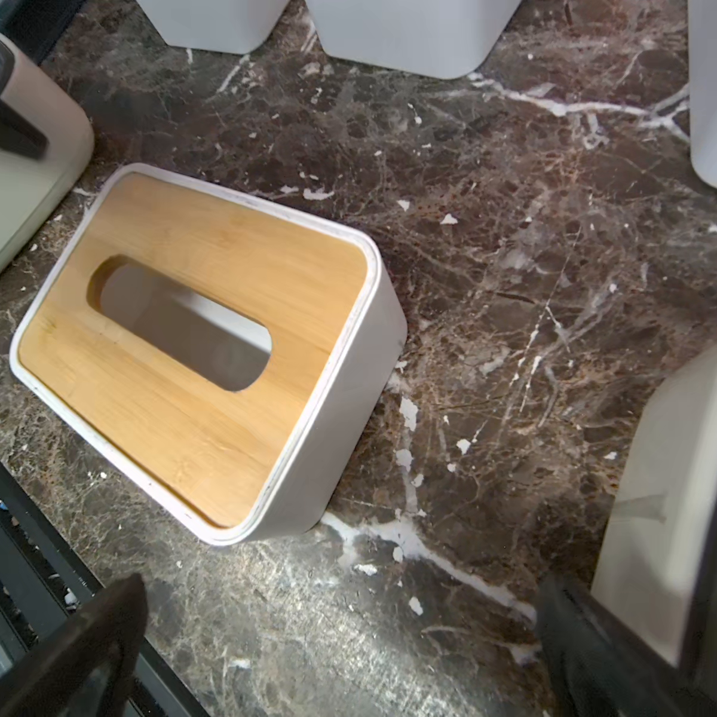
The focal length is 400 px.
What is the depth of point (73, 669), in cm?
7.0
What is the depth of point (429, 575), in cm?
17.0
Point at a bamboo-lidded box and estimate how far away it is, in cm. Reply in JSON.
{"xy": [142, 359], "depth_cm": 17.8}
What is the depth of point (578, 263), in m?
0.186
